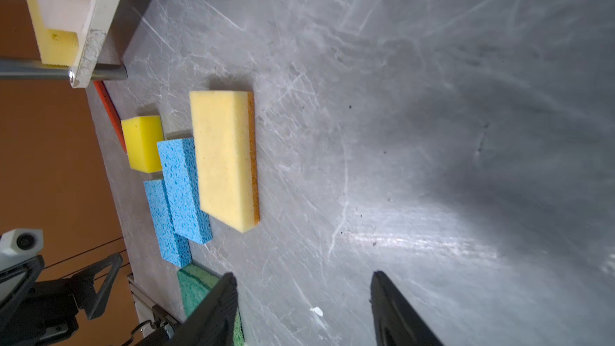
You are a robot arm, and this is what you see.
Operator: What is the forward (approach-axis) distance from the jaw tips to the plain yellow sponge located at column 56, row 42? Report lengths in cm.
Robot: 22.3 centimetres
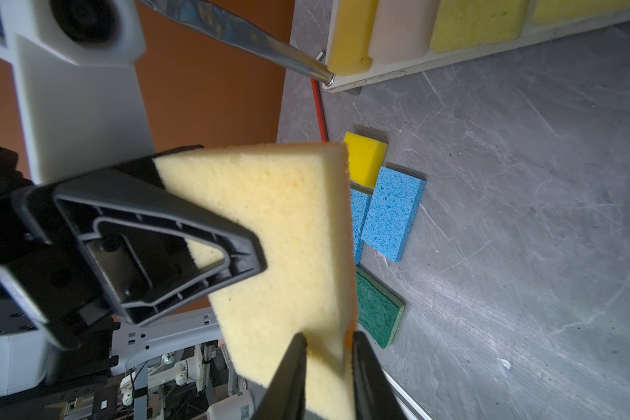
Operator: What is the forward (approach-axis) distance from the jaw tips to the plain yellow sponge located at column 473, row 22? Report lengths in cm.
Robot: 20.5 centimetres
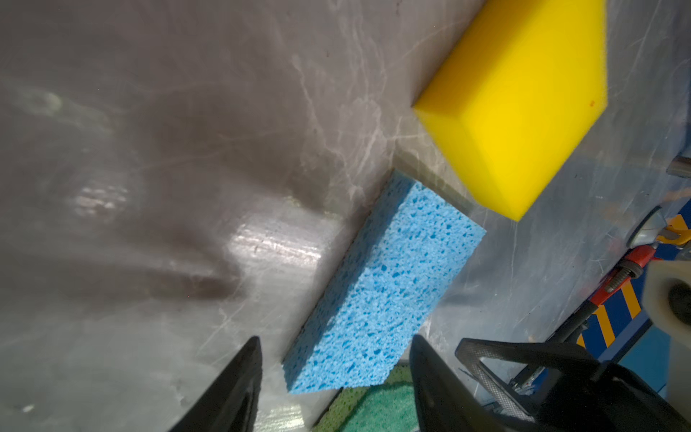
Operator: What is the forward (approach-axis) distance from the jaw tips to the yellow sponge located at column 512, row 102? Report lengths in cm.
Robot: 3.6 centimetres
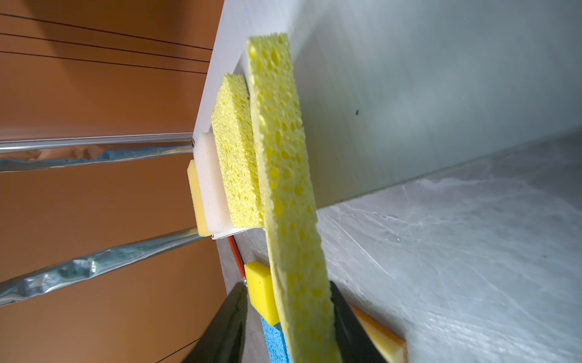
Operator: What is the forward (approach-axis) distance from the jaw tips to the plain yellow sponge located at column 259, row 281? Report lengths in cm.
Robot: 16.1 centimetres
